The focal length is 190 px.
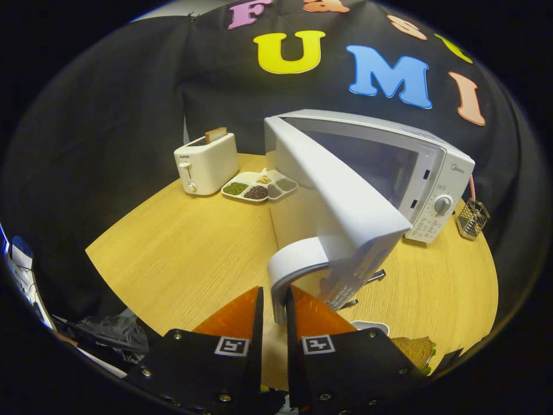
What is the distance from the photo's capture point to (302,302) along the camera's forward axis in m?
0.109

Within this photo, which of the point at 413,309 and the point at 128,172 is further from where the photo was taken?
the point at 128,172

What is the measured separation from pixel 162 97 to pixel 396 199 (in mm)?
1108

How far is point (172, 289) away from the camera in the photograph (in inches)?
11.11

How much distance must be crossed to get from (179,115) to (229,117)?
1.038 ft

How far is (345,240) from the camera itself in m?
0.086

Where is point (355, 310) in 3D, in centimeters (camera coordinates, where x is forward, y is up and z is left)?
(23.7, -18.6, -12.6)

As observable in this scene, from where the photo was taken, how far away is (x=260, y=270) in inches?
12.75

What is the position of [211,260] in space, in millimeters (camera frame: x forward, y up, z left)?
(348, -121, 130)

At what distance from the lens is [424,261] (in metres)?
0.292

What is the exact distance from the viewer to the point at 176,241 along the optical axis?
1.305ft

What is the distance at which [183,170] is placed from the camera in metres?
0.495

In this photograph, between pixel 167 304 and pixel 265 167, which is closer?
pixel 167 304

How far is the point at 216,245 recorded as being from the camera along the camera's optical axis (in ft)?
1.260

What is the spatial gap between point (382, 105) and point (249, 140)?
0.638 m

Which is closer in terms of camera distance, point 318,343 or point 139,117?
point 318,343

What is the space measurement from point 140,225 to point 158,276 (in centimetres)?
23.5

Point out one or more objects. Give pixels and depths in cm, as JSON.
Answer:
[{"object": "door handle", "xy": [298, 261], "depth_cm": 11.0}, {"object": "little square marker", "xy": [231, 346], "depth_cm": 5.8}]
